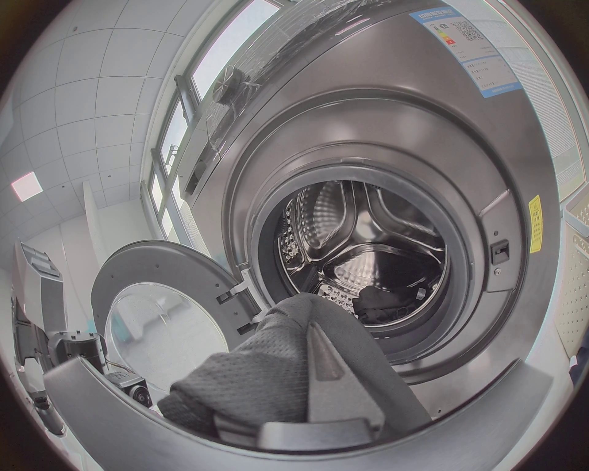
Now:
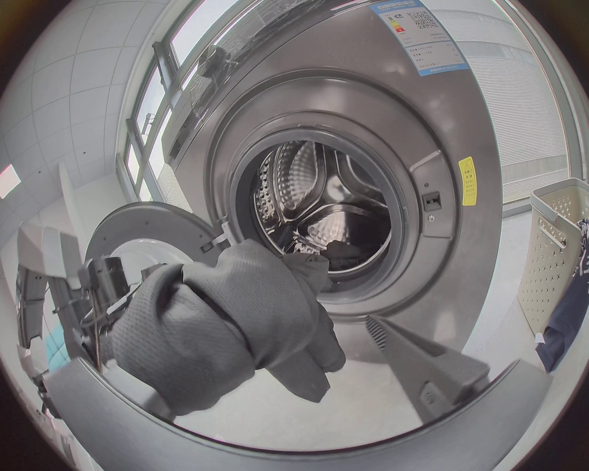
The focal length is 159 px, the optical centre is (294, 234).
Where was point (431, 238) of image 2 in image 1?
[494, 293]
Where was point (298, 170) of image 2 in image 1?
[322, 206]
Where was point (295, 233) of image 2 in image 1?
[321, 273]
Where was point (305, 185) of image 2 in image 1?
[329, 221]
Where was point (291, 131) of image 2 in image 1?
[330, 168]
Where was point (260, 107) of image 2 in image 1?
[289, 138]
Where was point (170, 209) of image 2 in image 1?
[184, 252]
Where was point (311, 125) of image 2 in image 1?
[355, 160]
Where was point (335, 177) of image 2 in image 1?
[365, 212]
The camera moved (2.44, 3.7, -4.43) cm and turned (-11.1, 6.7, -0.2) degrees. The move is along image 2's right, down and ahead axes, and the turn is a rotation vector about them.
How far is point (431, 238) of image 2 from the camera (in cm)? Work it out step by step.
Match in image 1: (494, 293)
Lens distortion: too large to triangulate
Depth by eye ≈ 17.0 cm
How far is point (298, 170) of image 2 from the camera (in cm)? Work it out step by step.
Match in image 1: (322, 206)
Lens distortion: small
With the camera's turn undone = (322, 206) rotated by (11.1, -6.7, 0.2) degrees = (304, 173)
Shift in x = 304 - 298 = 6 px, too small to triangulate
Depth by eye ≈ 52.5 cm
